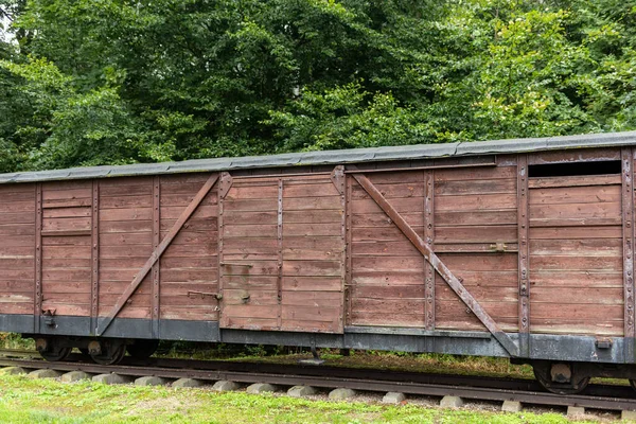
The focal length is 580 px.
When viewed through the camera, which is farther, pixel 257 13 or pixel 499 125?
pixel 257 13

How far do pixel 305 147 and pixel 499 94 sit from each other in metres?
4.09

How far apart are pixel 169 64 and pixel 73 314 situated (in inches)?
310

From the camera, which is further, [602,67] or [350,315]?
[602,67]

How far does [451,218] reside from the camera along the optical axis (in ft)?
22.9

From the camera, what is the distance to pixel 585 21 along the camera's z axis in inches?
552

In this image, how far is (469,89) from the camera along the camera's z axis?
12.2m

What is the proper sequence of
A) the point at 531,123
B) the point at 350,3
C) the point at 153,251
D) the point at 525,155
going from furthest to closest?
the point at 350,3, the point at 531,123, the point at 153,251, the point at 525,155

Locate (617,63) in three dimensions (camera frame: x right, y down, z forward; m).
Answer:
(5.72, -2.84, 11.13)

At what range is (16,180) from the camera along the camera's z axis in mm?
9164

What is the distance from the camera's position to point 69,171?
901 cm

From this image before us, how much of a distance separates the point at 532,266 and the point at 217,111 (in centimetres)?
980

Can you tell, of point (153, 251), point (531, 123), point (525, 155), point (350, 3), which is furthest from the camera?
point (350, 3)

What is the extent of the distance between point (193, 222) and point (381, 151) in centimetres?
280

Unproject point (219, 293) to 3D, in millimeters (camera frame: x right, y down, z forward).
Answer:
(-1317, 1089, 7836)

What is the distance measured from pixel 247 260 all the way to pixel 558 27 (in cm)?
826

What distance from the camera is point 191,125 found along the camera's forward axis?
13906mm

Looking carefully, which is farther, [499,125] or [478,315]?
[499,125]

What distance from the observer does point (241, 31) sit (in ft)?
41.9

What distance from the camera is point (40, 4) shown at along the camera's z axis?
15430 mm

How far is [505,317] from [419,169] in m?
2.01

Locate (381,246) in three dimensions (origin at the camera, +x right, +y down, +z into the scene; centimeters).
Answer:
(79, 43, 727)

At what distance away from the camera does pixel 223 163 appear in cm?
804
